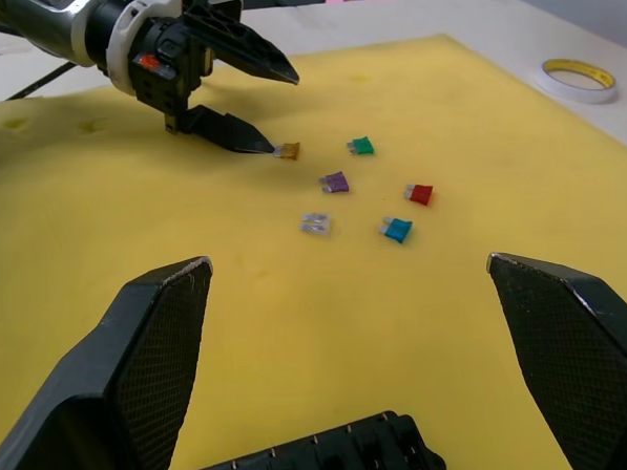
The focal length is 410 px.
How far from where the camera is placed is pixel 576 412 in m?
0.071

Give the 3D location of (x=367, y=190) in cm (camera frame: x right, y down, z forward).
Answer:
(3.6, -3.0, 27.8)

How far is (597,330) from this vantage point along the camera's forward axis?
2.58 inches

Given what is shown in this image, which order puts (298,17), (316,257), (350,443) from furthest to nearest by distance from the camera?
(298,17) > (316,257) > (350,443)

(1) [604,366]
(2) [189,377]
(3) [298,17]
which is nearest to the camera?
(1) [604,366]

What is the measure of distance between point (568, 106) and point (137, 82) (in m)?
0.397

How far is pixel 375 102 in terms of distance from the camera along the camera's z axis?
1.189 feet

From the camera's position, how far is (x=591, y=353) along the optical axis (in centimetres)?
6.7

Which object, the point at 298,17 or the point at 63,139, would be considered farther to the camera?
the point at 298,17

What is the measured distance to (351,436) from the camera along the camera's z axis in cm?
14.5

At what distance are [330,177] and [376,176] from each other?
0.033m

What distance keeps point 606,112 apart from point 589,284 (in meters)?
0.424

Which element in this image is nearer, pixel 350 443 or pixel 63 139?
pixel 350 443

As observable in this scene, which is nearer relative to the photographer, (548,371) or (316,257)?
(548,371)

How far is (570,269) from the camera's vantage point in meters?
0.080

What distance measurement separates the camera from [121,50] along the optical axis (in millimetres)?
250

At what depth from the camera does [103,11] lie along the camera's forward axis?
0.862ft

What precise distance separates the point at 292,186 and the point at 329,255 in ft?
0.215

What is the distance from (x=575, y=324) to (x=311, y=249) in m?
0.173

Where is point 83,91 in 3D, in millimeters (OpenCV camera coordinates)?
(-196, -122, 346)

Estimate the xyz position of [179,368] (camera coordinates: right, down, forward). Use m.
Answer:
(-0.026, 0.026, 0.079)

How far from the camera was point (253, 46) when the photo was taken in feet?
0.824

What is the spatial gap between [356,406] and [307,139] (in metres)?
0.207
